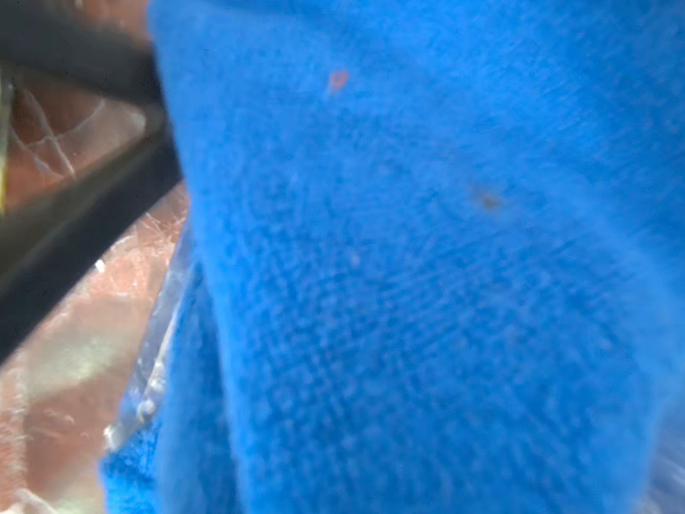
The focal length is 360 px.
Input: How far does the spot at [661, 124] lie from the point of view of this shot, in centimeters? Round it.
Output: approximately 7 centimeters
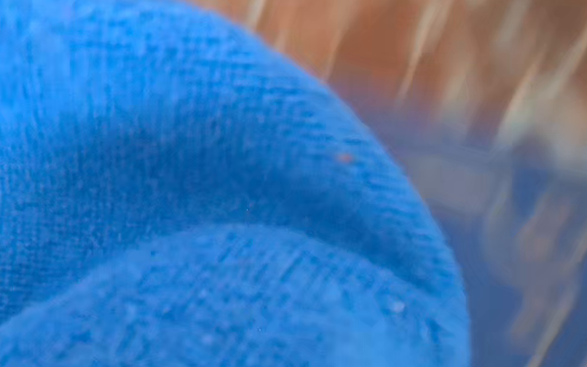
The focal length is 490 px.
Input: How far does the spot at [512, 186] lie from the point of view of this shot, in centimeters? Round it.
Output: approximately 10 centimeters
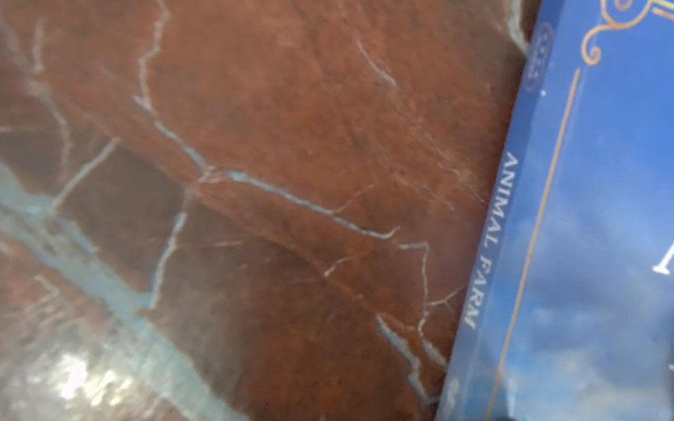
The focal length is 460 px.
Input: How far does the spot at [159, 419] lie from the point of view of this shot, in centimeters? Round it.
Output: approximately 10 centimeters
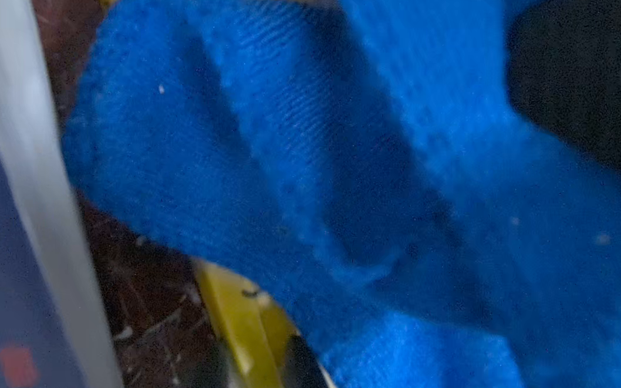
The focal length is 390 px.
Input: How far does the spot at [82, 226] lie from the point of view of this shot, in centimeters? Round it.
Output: approximately 8 centimeters
